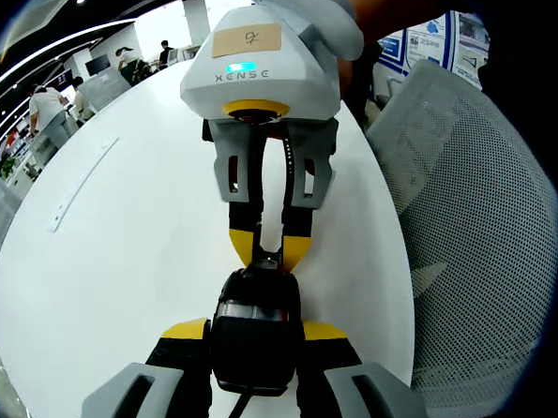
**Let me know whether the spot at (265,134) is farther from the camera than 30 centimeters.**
No

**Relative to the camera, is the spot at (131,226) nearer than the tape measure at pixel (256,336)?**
No

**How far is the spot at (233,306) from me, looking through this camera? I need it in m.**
The spot at (233,306) sits about 0.083 meters away.

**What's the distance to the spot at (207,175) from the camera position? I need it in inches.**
I'd estimate 10.3 inches.

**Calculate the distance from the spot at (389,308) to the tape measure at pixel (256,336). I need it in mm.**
About 146 millimeters, straight-line.

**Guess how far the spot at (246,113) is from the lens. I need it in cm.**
7.7 centimeters or so.

